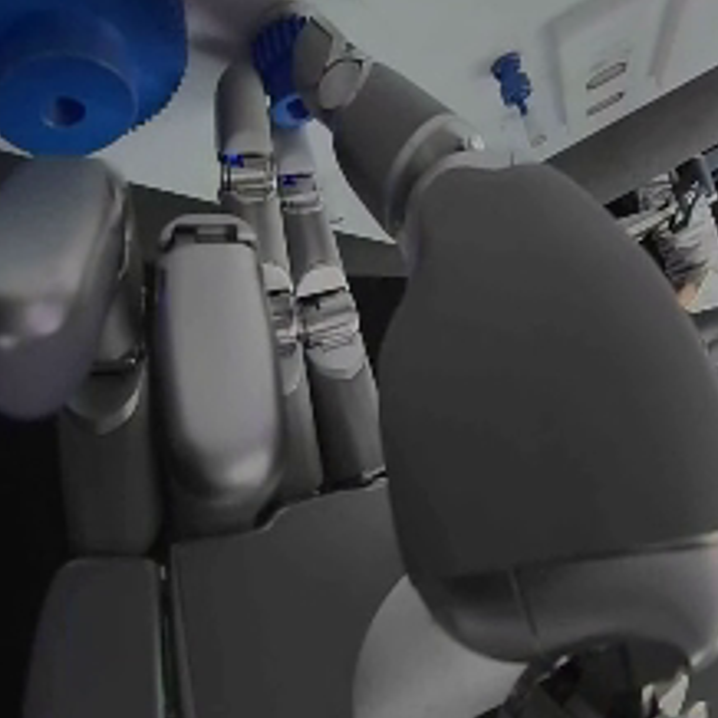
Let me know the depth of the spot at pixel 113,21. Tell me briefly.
It's about 75 mm away.
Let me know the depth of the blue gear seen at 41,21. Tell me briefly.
It's about 65 mm away.
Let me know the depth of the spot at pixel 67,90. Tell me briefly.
It's about 78 mm away.
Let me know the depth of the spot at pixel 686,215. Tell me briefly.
It's about 1206 mm away.
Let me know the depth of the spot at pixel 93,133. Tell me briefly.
It's about 95 mm away.
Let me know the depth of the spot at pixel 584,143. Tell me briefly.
It's about 301 mm away.
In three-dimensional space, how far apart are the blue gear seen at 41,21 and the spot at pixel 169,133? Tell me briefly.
Straight line: 76 mm.
